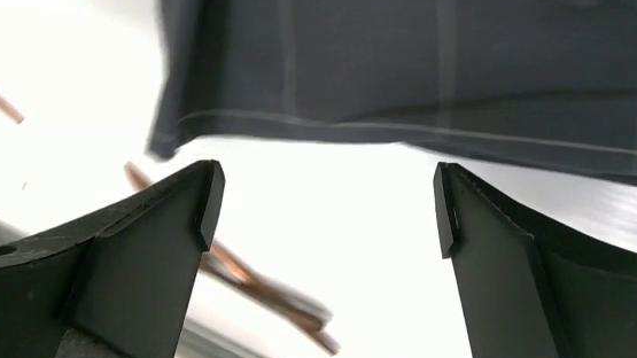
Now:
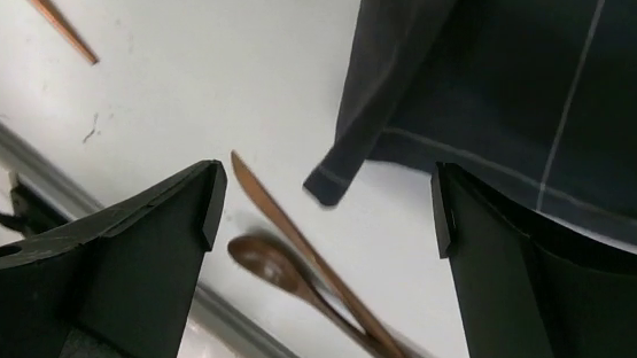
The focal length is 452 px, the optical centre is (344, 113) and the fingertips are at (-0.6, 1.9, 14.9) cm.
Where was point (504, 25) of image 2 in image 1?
[245, 25]
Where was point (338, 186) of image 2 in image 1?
[170, 143]
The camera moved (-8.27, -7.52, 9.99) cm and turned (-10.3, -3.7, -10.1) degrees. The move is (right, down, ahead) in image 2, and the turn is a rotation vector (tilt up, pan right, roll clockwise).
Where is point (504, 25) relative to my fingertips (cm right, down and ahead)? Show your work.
Match in image 1: (245, 25)
Lens distortion: small
With the camera's turn undone = (245, 25) rotated by (10.3, 3.7, 10.1) degrees = (295, -76)
Parallax in x = 295 - 504 = -209 px
Pixels from centre = 295 - 344 = -49 px
Depth = (focal length * move right - pixels from centre * move ahead) / parallax = (452 * (-8.27) - (-49) * 9.99) / (-209) = (-3738.04 - (-489.51)) / (-209) = -3248.53 / (-209) = 15.5 cm
Right of the camera = (x - centre x) * depth / focal length = (504 - 344) * 15.5 / 452 = 5.5 cm
Down from the camera = (y - centre y) * depth / focal length = (25 - 113) * 15.5 / 452 = -3.0 cm
Offset = (right, down, depth) - fingertips = (5.5, -3.0, 15.5) - (-0.6, 1.9, 14.9) = (6.1, -4.9, 0.6) cm
Between the fingers? no
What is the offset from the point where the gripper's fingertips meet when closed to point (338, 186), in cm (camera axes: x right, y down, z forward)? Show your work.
Match in image 1: (170, 143)
Lens distortion: small
With the camera's turn undone = (170, 143) rotated by (10.3, 3.7, 10.1) degrees = (206, 34)
Parallax in y = 34 - 186 = -152 px
Pixels from centre = 34 - 113 = -79 px
Depth = (focal length * move down - pixels from centre * move ahead) / parallax = (452 * (-7.52) - (-79) * 9.99) / (-152) = (-3399.04 - (-789.21)) / (-152) = -2609.83 / (-152) = 17.2 cm
Right of the camera = (x - centre x) * depth / focal length = (338 - 344) * 17.2 / 452 = -0.2 cm
Down from the camera = (y - centre y) * depth / focal length = (186 - 113) * 17.2 / 452 = 2.8 cm
Offset = (right, down, depth) - fingertips = (-0.2, 2.8, 17.2) - (-0.6, 1.9, 14.9) = (0.4, 0.9, 2.3) cm
Between the fingers? no
